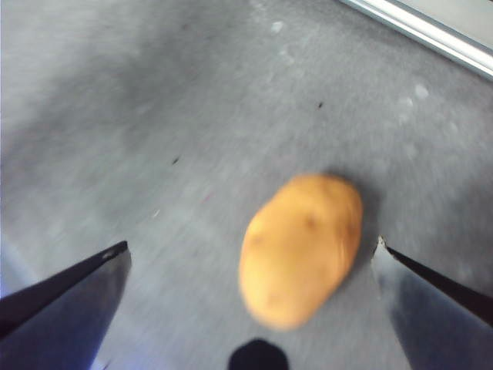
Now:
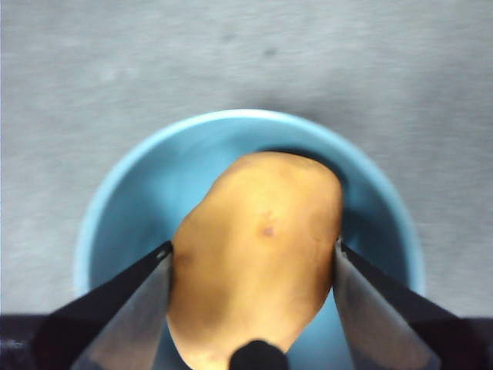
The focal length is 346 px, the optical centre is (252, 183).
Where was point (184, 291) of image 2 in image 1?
moved
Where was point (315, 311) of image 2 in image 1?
moved
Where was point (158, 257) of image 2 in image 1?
on the gripper
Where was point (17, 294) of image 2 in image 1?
out of view
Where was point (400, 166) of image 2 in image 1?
out of view
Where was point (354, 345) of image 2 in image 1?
on the gripper
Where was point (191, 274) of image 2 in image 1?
moved
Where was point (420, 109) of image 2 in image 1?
out of view
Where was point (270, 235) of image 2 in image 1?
moved
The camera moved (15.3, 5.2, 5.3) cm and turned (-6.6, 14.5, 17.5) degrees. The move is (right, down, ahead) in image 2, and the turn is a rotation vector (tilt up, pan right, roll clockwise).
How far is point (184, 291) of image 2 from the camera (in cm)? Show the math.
In image 1: it moved, so can't triangulate
Depth ≈ 11.3 cm
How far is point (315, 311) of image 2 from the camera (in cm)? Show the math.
In image 1: it moved, so can't triangulate
Depth ≈ 11.7 cm
